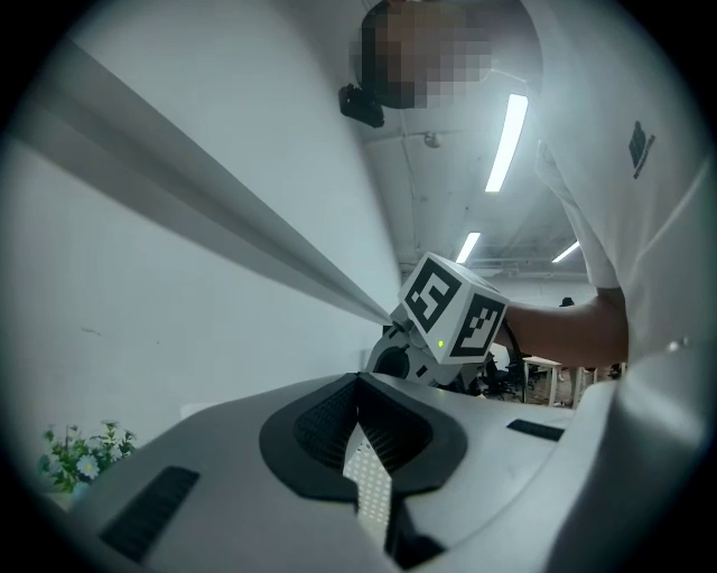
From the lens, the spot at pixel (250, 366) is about 54 centimeters away.
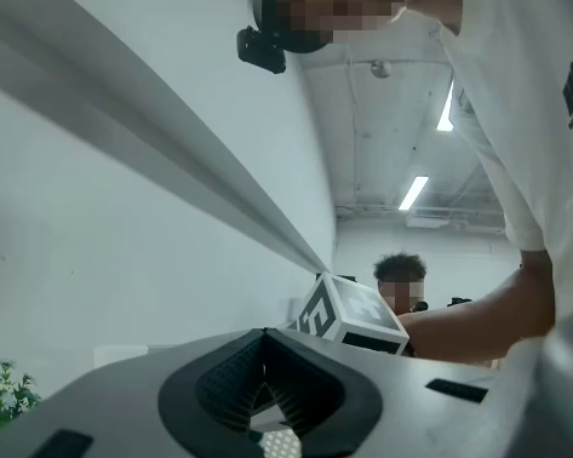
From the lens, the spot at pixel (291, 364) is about 8 centimeters away.
